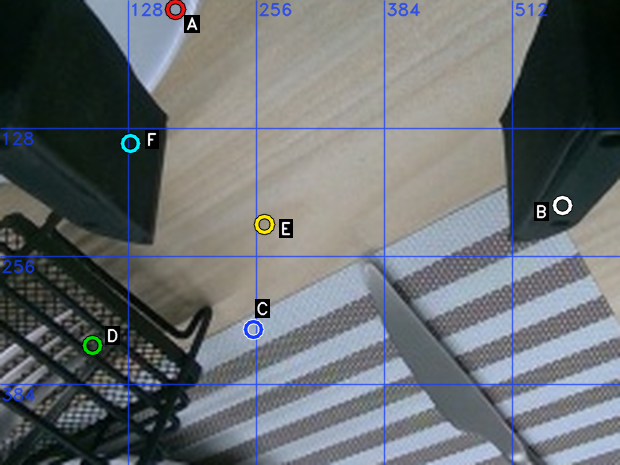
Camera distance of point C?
Roughly 0.23 meters.
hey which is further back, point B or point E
Point E.
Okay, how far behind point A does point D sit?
Roughly 0.05 meters.
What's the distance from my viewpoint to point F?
Roughly 0.10 meters.
